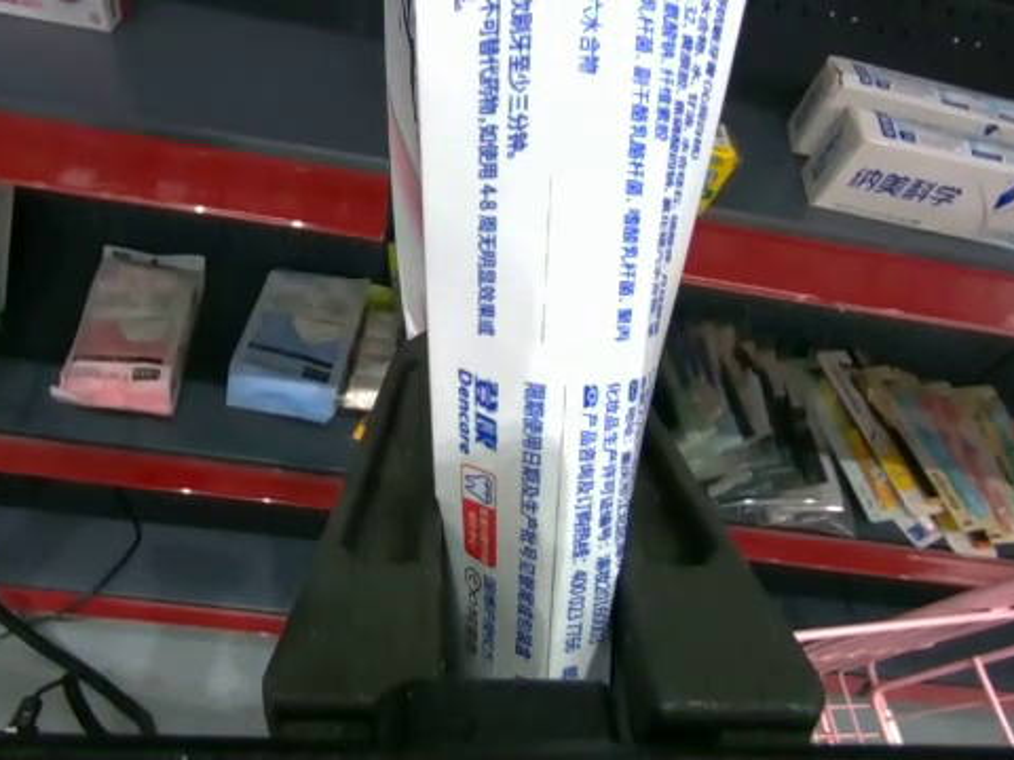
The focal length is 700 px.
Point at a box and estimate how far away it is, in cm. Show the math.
Pixel: (900, 172)
Edges: (958, 235), (980, 141)
Size in the image = √((980 - 958)² + (235 - 141)²) = 97 px
Real size ≈ 6.0 cm
Depth = focal length × real size / size in the image = 700 × 6.0 / 97 = 43.3 cm
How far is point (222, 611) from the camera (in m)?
1.034
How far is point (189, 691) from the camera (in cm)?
105.4
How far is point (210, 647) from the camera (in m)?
1.082
